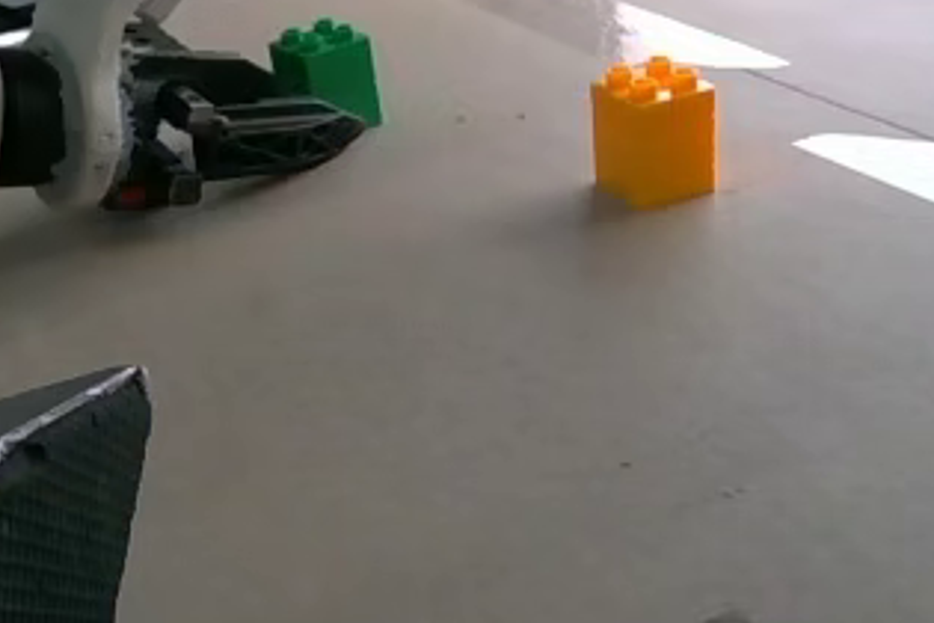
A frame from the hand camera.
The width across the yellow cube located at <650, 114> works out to 0.04 m.
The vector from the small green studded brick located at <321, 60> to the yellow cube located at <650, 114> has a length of 0.14 m.
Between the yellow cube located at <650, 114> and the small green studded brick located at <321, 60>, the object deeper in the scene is the small green studded brick.
